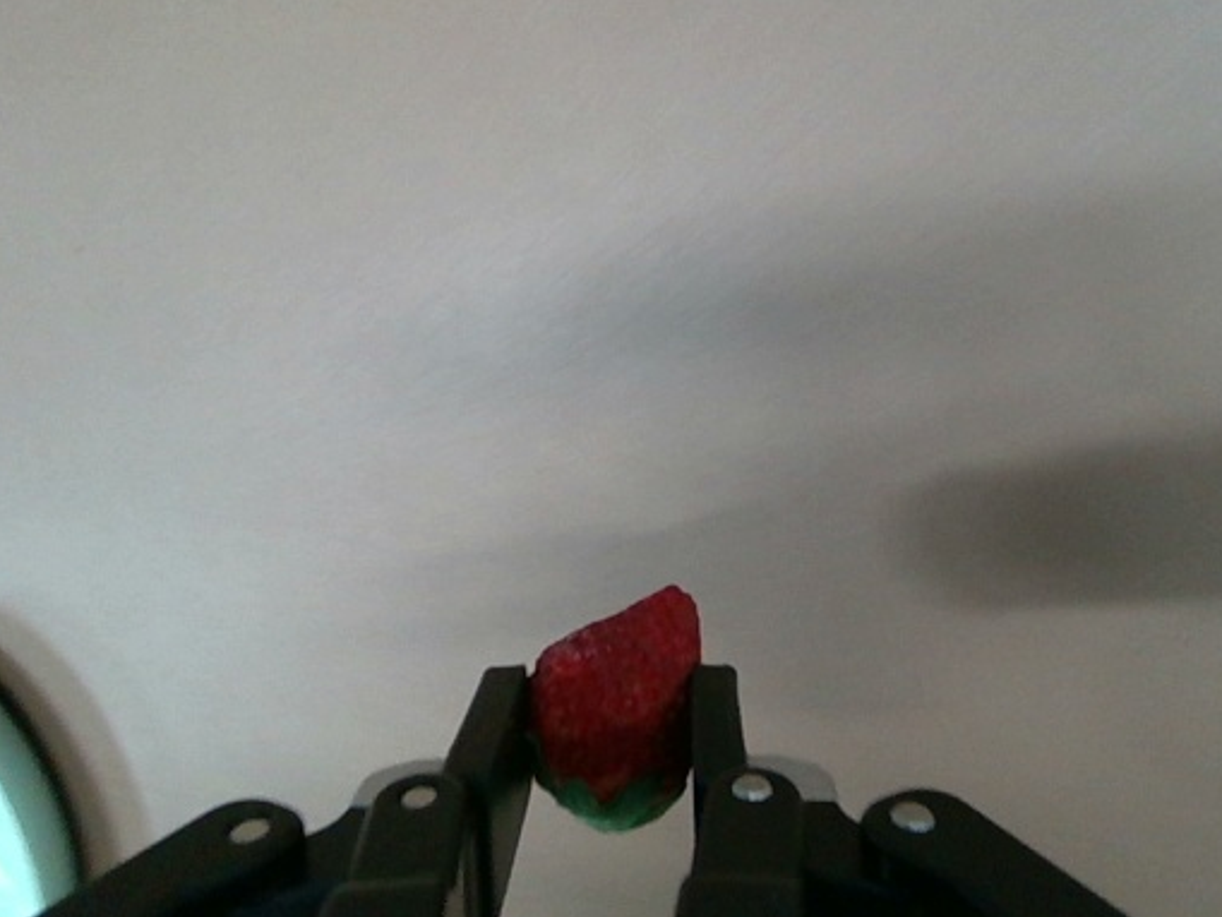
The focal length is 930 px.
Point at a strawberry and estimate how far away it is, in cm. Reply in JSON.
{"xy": [613, 680], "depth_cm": 15.3}
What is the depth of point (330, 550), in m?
0.311
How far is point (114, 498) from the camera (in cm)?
36.8
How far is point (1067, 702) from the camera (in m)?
0.206
